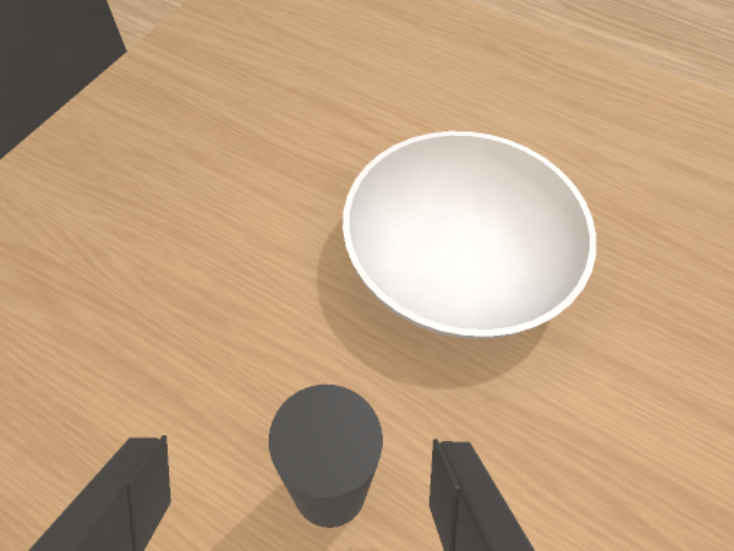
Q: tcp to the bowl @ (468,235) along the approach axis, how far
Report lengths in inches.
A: 4.9
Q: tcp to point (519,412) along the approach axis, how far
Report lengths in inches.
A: 2.7
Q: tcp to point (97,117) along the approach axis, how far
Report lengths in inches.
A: 7.3
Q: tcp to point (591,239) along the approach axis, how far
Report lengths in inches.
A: 3.4
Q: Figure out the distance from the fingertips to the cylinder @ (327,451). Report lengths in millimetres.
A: 28
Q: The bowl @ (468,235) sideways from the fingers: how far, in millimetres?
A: right: 80
